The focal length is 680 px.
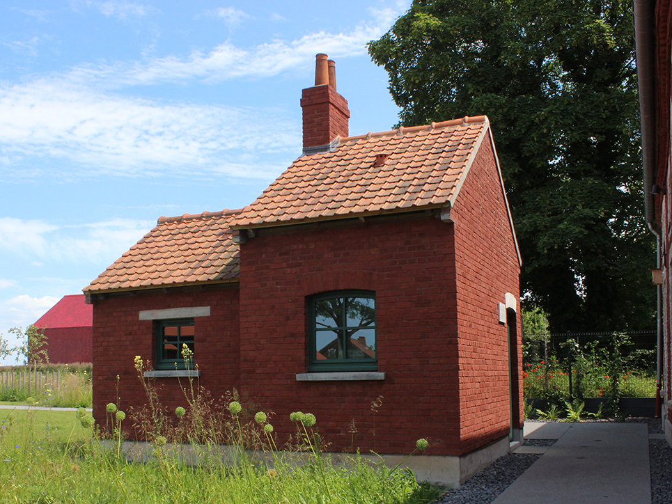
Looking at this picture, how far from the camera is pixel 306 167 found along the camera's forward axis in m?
12.1

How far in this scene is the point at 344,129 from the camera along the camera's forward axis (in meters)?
13.3

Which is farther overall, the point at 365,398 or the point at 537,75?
the point at 537,75

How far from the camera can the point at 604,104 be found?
71.8ft

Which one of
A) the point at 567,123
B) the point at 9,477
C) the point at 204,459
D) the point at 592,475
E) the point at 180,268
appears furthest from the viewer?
the point at 567,123

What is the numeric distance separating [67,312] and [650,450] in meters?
47.8

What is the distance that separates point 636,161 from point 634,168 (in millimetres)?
248

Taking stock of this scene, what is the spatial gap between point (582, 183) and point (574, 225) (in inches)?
73.4

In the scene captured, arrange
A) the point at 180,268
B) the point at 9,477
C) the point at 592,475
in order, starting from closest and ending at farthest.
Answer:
the point at 9,477 < the point at 592,475 < the point at 180,268

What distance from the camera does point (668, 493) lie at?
867 cm

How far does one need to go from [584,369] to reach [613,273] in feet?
13.4

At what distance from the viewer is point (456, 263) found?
928cm

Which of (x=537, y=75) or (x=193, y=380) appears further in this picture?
(x=537, y=75)

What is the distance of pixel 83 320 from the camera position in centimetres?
5023

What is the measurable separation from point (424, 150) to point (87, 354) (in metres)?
43.3

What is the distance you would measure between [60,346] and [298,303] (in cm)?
4531

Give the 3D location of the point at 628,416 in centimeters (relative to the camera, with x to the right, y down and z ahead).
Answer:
(789, 445, 1855)

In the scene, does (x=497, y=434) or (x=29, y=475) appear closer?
(x=29, y=475)

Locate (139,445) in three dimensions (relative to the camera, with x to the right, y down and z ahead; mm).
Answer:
(-3320, 3278, 11357)

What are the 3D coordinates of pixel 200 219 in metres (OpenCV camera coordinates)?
(-2.84, -0.68, 14.18)

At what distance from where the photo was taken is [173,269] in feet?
39.9

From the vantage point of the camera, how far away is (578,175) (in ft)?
75.8

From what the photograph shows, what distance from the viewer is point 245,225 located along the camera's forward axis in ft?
33.8
